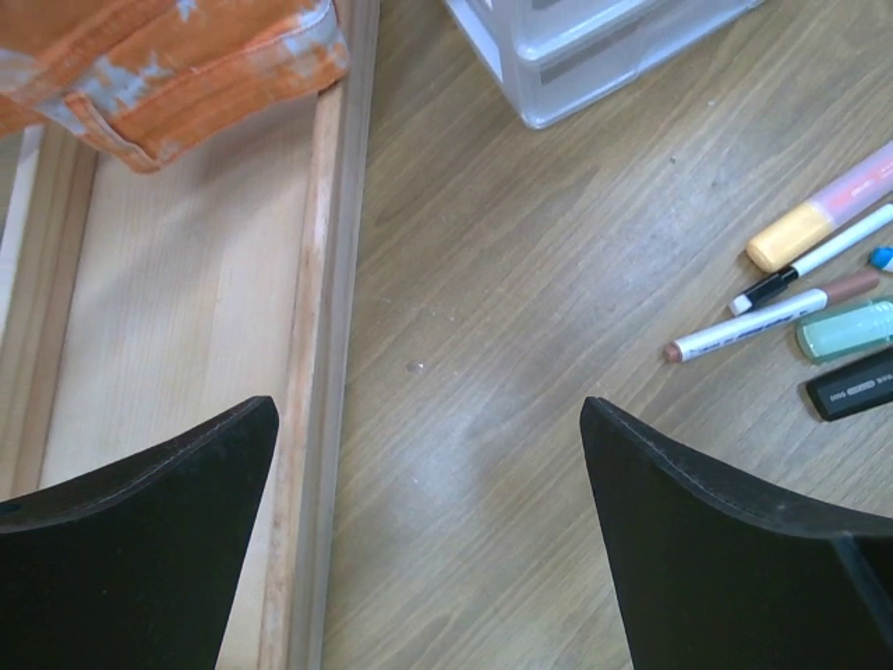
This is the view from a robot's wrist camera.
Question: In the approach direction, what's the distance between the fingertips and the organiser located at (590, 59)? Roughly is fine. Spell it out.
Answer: twenty-six centimetres

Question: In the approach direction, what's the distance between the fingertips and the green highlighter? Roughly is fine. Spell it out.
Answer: twelve centimetres

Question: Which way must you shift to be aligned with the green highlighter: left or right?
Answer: right

